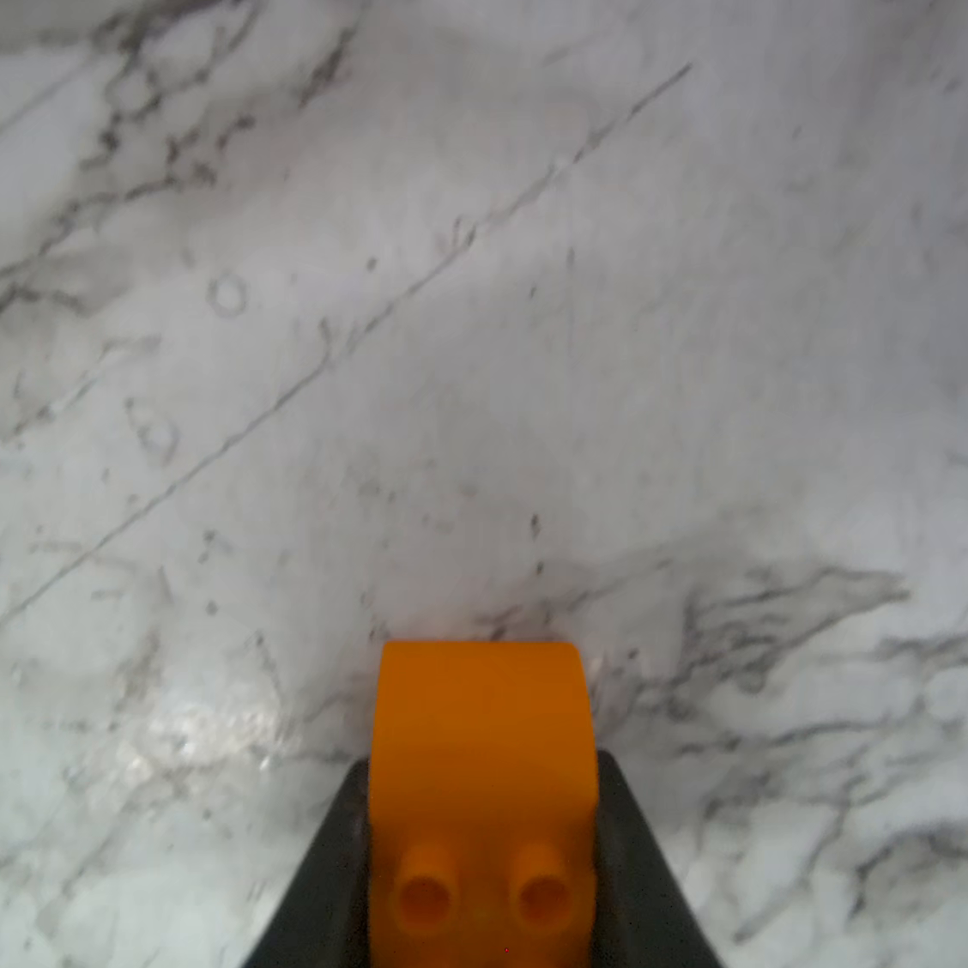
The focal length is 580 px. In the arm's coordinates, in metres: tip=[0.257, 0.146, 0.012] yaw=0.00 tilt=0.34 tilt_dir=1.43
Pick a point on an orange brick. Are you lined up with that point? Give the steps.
Orange brick: pixel (483, 711)
Spot straight below the gripper: (472, 799)
Offset right in the image: about 0.000 m
Offset up in the image: about 0.021 m
Image right, in the arm's axes = (cos(yaw), sin(yaw)) = (cos(0.00), sin(0.00)) = (1.000, 0.000)
Image up, in the arm's axes = (-sin(yaw), cos(yaw)) = (0.000, 1.000)
Move = offset right * image right + offset up * image up = 0.000 * (1.000, 0.000) + 0.021 * (0.000, 1.000) = (0.000, 0.021) m
Target = tip + move = (0.257, 0.146) + (0.000, 0.021) = (0.257, 0.167) m
Distance to move = sqrt(0.000^2 + 0.021^2) = 0.021 m
Lined up (within 0.02 m)? 0.021 >= 0.02, so no
